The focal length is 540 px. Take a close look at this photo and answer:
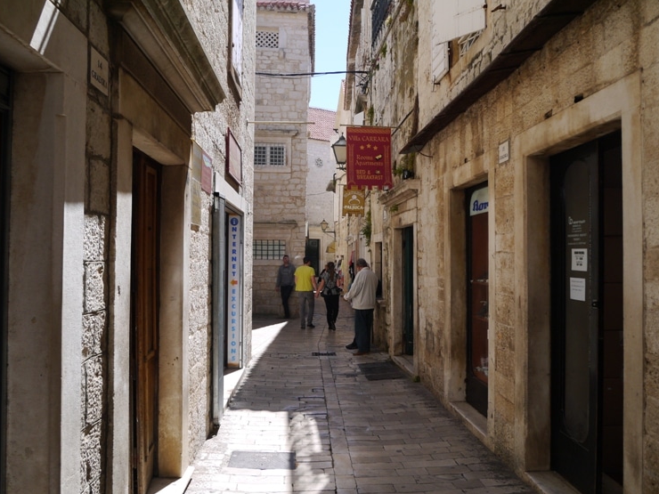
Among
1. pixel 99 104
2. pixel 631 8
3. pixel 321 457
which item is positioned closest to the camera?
pixel 99 104

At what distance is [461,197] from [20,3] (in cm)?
509

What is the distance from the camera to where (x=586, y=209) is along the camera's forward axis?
12.1 ft

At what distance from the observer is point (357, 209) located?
13.0 meters

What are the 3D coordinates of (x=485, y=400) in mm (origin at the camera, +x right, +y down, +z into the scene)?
(1589, 1566, 5513)

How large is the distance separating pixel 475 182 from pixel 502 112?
1.11 meters

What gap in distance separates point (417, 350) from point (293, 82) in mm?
11818

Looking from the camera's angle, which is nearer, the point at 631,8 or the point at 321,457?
the point at 631,8

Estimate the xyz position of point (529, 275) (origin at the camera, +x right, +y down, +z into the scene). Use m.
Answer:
(1.52, 0.22, 4.12)

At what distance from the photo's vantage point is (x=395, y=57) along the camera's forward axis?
9505mm

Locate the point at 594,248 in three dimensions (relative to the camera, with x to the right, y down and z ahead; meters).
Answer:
(1.71, 0.01, 3.51)

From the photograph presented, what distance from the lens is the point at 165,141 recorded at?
3.37 metres

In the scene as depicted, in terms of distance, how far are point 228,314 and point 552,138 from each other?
204 inches

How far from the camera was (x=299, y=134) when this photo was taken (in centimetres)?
1721

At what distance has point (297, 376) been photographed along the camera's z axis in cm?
796

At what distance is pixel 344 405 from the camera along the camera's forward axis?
6.36 meters

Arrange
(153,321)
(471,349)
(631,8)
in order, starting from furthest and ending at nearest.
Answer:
(471,349)
(153,321)
(631,8)

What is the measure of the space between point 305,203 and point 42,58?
608 inches

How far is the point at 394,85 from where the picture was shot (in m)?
9.61

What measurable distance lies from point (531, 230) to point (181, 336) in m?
2.74

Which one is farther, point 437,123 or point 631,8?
point 437,123

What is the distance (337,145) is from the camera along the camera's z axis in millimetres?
10980

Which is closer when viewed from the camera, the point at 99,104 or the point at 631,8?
the point at 99,104
